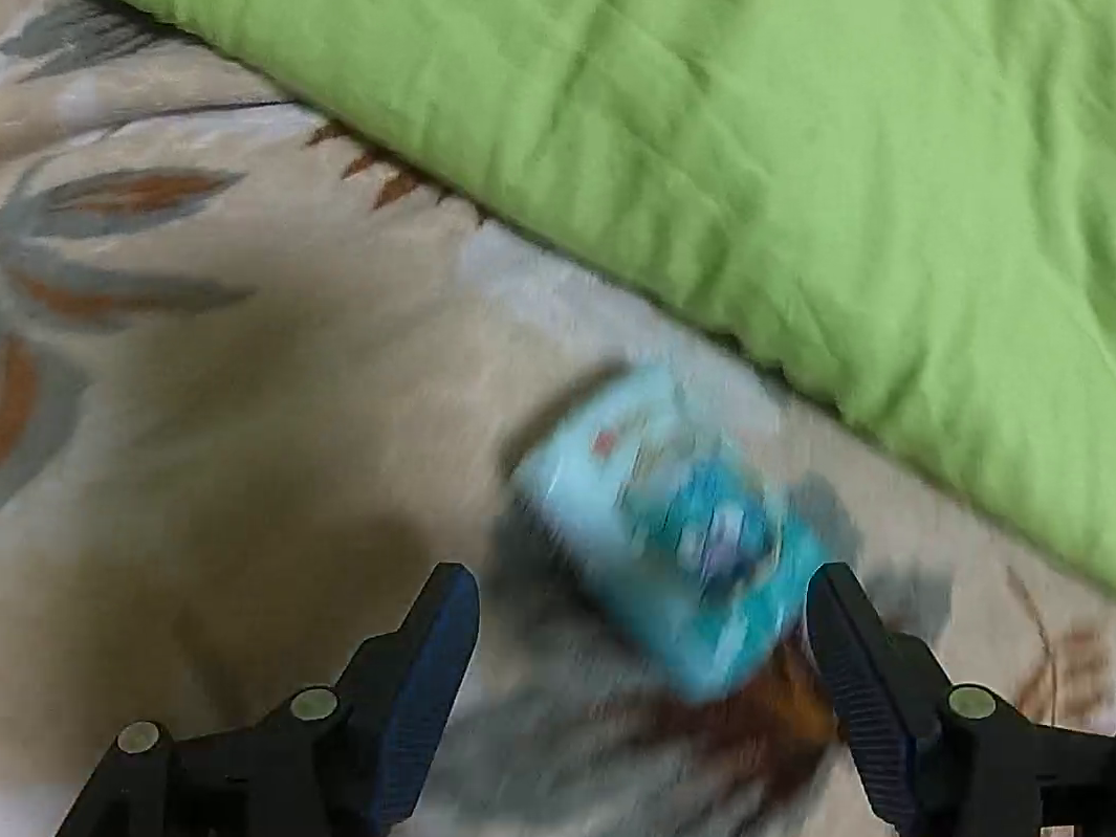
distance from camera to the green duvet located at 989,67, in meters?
~0.177 m
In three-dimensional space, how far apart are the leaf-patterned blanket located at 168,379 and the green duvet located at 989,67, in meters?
~0.269 m
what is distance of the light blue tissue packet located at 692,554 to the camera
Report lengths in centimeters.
~15.5 cm
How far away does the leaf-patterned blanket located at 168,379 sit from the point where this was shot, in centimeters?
~13.2 cm
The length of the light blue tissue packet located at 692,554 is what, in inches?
~3.1 in
